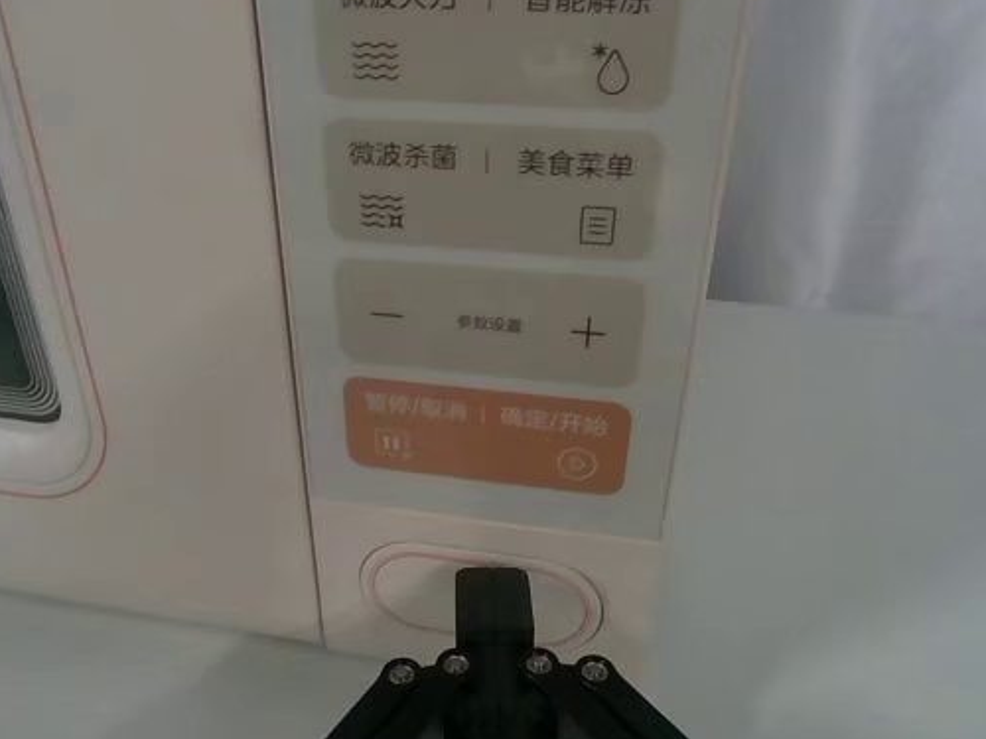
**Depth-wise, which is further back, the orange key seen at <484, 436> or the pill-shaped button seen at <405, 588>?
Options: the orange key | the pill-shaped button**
the pill-shaped button

